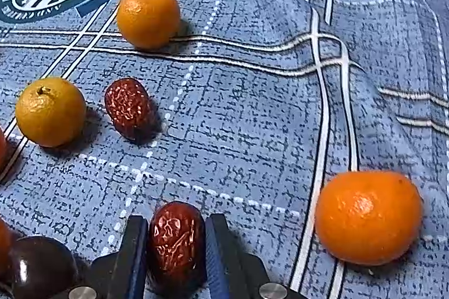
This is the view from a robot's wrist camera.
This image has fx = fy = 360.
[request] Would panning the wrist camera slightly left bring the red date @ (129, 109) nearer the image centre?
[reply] Yes
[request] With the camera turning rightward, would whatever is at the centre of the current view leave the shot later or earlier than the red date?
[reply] Later
